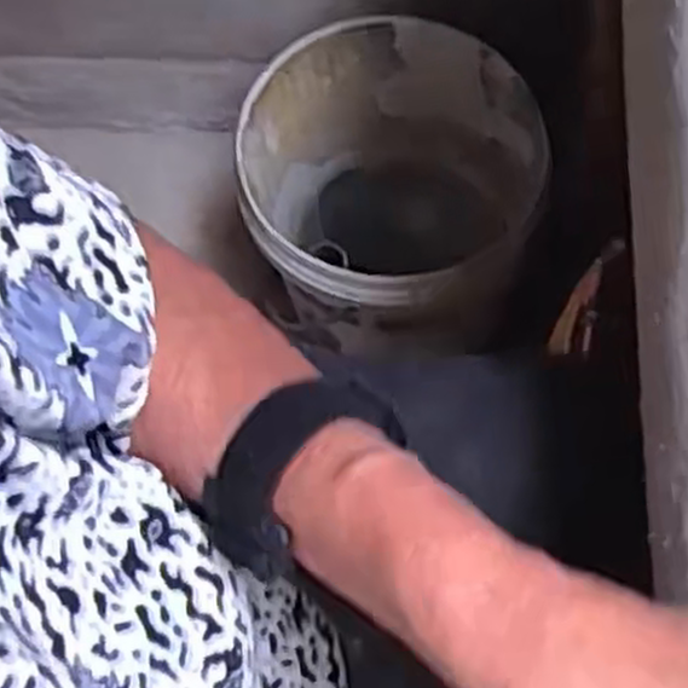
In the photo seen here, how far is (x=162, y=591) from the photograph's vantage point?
0.264 metres

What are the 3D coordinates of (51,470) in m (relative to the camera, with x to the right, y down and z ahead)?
(-0.066, 0.030, 0.230)

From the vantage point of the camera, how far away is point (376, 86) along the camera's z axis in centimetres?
83.9

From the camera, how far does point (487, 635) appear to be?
20.4 cm

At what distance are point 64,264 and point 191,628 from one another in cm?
10.2

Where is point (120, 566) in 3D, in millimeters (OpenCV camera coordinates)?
(-59, 61, 263)

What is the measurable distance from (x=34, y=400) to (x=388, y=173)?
71.3 centimetres

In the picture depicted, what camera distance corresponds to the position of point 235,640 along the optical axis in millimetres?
277

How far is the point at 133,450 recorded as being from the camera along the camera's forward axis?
0.284 m

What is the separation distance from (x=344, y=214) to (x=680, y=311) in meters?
0.635

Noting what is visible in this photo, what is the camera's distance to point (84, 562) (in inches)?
9.98

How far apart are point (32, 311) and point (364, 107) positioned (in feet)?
2.123

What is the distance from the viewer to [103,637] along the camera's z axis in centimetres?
24.5

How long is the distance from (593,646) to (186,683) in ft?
0.375

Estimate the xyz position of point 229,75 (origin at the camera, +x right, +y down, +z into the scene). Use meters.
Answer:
(-0.098, -0.236, 0.923)

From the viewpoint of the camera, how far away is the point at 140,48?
89.7 cm

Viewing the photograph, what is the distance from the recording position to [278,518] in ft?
0.844
